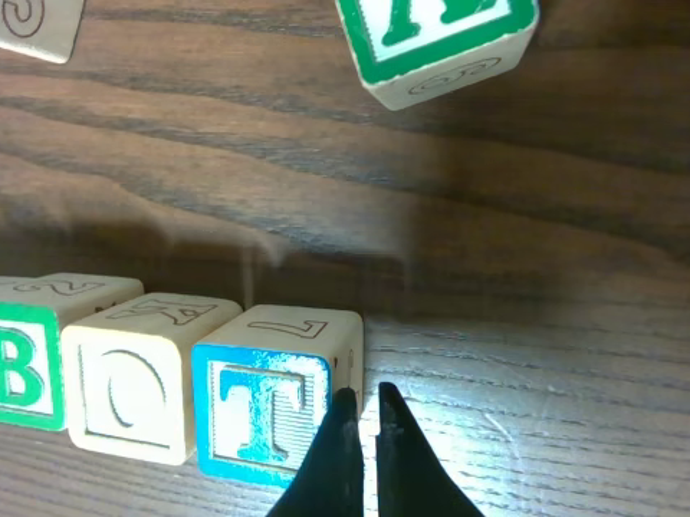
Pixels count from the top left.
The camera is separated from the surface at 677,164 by 0.10 m.
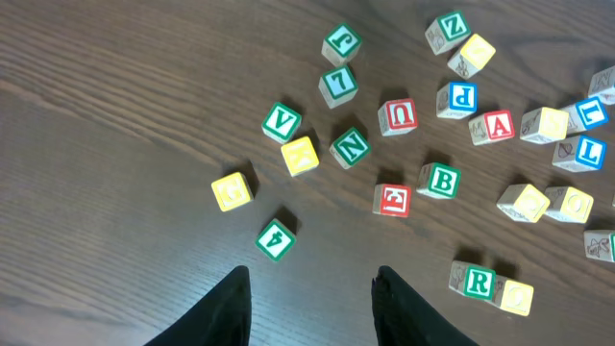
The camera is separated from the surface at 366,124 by 0.35 m.
